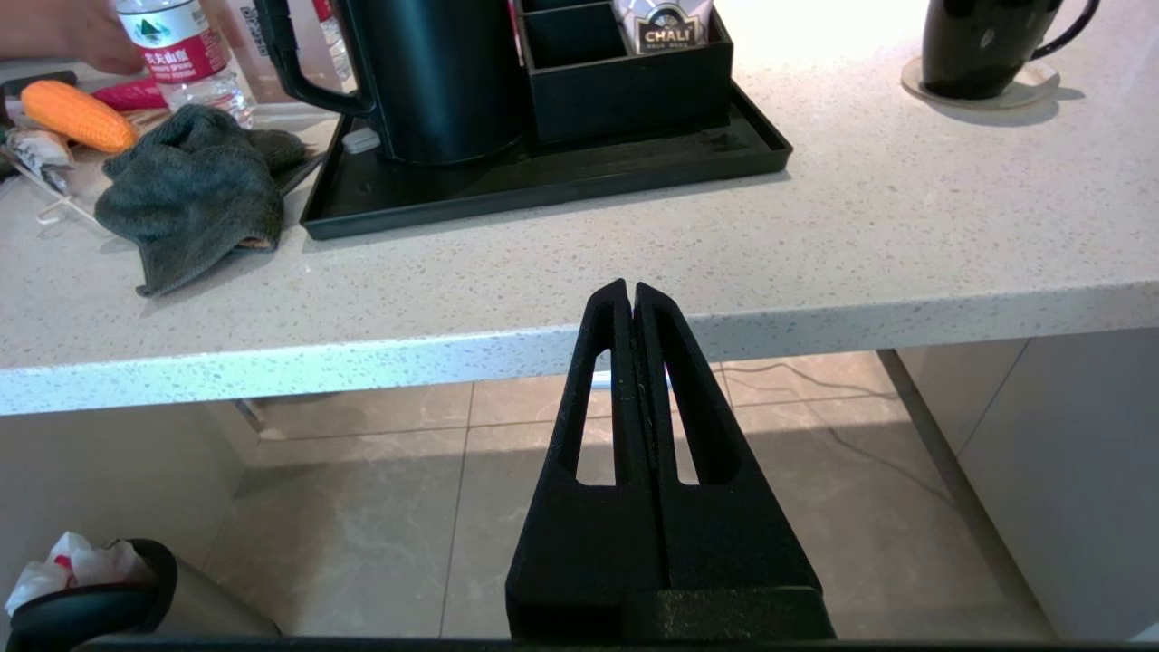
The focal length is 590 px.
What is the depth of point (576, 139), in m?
0.493
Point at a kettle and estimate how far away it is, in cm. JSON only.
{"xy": [440, 98], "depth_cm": 44.4}
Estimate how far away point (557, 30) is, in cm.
50.4
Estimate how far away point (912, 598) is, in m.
1.010
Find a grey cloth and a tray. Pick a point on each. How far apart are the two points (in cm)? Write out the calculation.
Grey cloth: at (191, 202), depth: about 44.5 cm
Tray: at (372, 196), depth: about 45.7 cm
Gap in the image plane: about 13.4 cm
Depth gap = 45.7 - 44.5 = 1.2 cm
Straight-line distance = sqrt(gap in the image plane^2 + depth gap^2) = sqrt(13.4^2 + 1.2^2) = 13.5 cm
